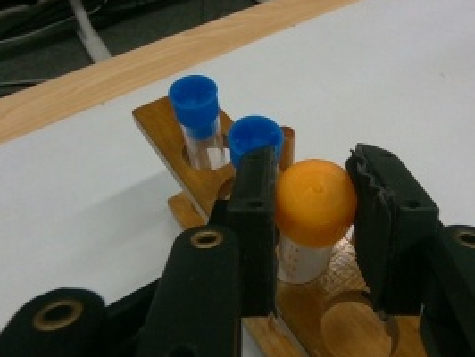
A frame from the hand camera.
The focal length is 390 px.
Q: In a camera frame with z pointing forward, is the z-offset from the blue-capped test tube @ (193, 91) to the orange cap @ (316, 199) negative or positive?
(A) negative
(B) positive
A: A
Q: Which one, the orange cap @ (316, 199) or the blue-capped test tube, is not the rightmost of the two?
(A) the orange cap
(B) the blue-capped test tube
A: B
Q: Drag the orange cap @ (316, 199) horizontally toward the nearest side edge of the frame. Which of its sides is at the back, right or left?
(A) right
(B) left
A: B
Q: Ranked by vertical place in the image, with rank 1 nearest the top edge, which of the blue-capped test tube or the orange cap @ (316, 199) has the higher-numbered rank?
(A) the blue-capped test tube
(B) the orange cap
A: B
